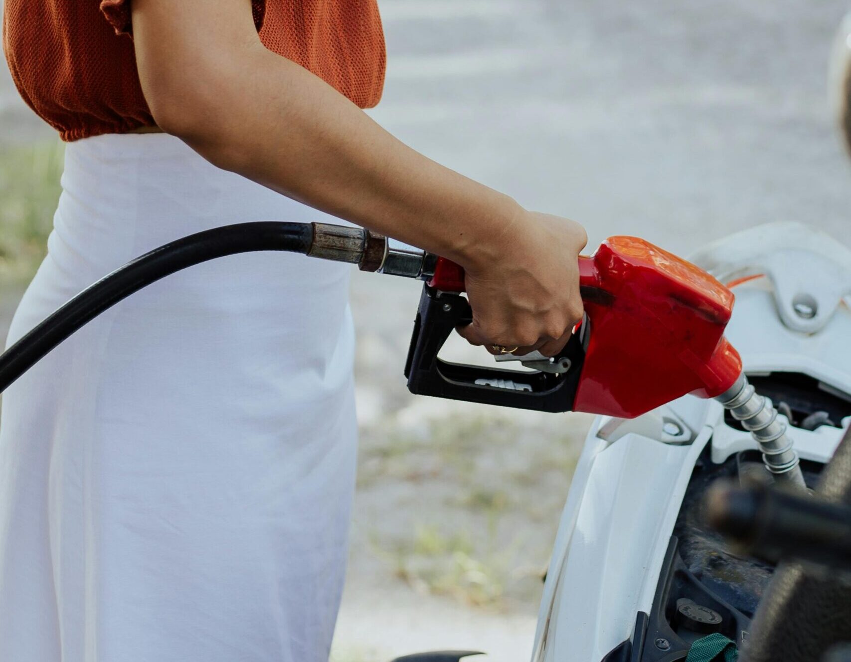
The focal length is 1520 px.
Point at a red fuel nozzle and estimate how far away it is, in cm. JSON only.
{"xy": [643, 329], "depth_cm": 110.9}
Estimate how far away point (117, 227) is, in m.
1.120
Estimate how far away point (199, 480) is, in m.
1.165
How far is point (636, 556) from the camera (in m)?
1.152
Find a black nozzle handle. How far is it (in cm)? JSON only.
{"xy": [478, 376], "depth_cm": 114.9}
